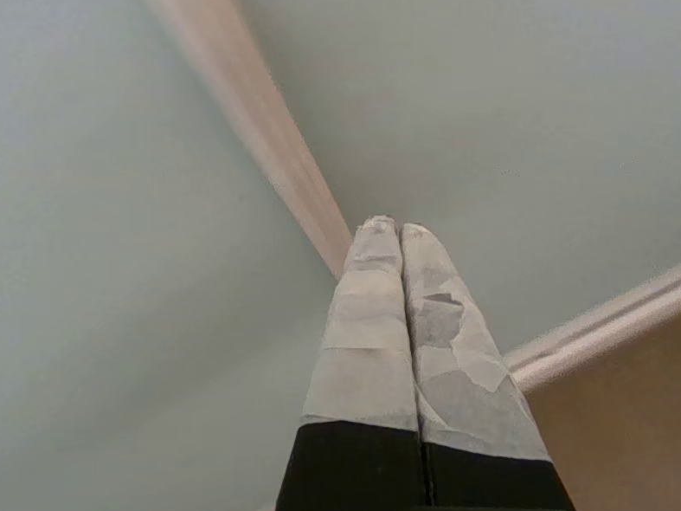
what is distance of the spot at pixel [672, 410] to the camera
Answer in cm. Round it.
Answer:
91 centimeters.
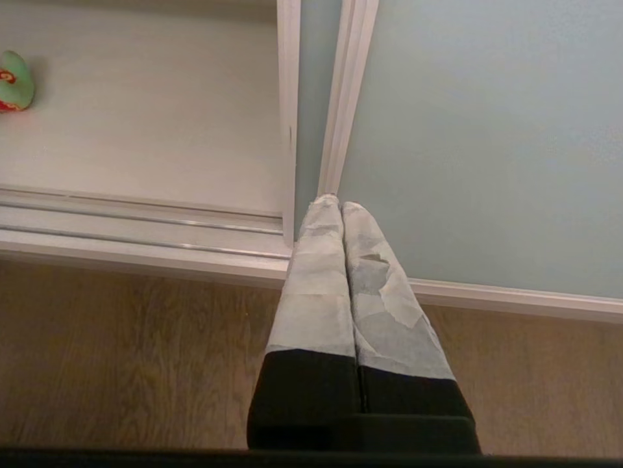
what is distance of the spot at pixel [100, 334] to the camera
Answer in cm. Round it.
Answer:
68 centimeters.
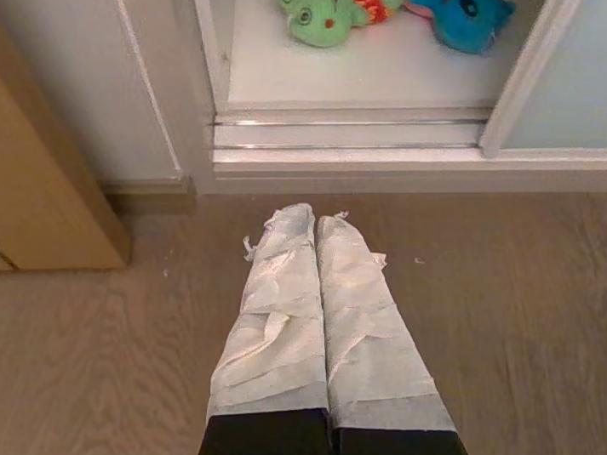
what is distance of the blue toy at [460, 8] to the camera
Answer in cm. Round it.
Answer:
80 centimeters.
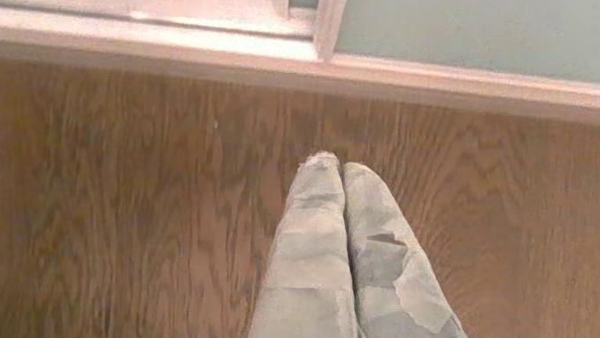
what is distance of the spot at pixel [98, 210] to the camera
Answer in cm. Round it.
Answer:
61 centimeters.
